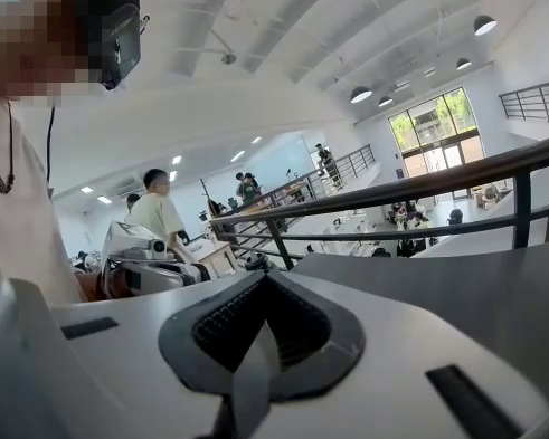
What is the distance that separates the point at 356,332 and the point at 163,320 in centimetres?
7.6

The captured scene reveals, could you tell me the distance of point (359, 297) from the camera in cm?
7.6

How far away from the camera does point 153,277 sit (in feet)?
0.524

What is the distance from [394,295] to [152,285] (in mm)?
566

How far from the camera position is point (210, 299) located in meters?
0.079

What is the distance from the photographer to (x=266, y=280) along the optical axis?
104 millimetres

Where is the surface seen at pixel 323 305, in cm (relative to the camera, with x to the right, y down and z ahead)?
(2.2, 3.9, 7.3)

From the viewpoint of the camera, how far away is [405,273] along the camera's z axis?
467 mm

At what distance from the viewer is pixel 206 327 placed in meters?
0.066

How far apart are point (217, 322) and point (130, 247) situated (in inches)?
8.67

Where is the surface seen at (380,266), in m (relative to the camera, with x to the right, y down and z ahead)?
(0.379, 0.177, 0.556)

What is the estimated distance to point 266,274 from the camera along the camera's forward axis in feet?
0.349

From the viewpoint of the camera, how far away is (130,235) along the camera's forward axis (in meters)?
0.204

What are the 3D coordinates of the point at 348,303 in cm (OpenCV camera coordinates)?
(3.4, 3.9, 7.3)

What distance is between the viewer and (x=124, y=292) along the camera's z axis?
176 millimetres
